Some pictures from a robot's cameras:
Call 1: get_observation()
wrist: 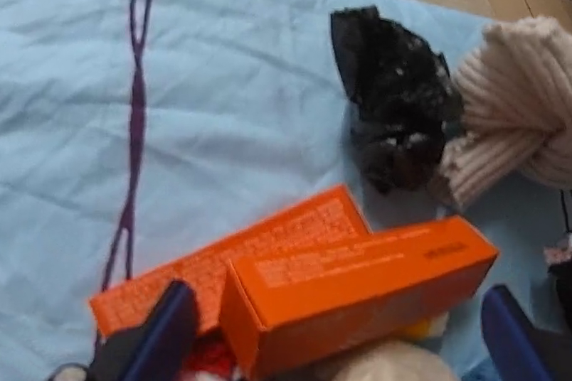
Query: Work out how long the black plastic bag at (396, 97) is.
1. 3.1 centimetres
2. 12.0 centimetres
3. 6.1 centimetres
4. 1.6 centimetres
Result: 3. 6.1 centimetres
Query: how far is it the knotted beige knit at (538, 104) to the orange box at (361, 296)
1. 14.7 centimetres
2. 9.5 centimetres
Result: 2. 9.5 centimetres
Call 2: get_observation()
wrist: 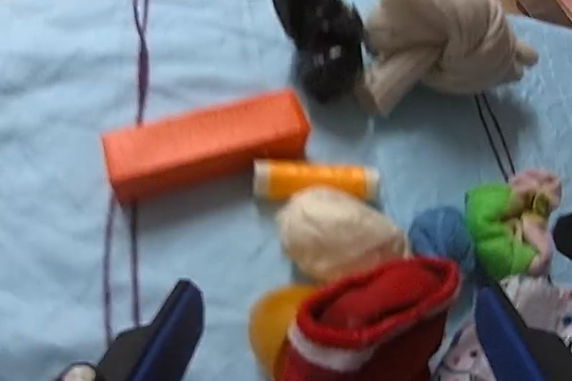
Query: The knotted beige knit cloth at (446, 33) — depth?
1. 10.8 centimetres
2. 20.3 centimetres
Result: 2. 20.3 centimetres
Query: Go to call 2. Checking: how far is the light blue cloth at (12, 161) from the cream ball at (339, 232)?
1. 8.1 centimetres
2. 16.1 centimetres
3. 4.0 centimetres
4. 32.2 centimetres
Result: 2. 16.1 centimetres
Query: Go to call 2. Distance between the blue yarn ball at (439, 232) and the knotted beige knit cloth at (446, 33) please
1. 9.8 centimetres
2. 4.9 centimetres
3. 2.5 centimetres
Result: 1. 9.8 centimetres
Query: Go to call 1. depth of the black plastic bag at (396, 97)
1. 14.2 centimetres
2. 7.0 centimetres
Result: 1. 14.2 centimetres
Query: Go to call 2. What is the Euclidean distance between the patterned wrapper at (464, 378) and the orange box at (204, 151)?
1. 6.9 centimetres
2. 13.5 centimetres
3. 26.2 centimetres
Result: 2. 13.5 centimetres
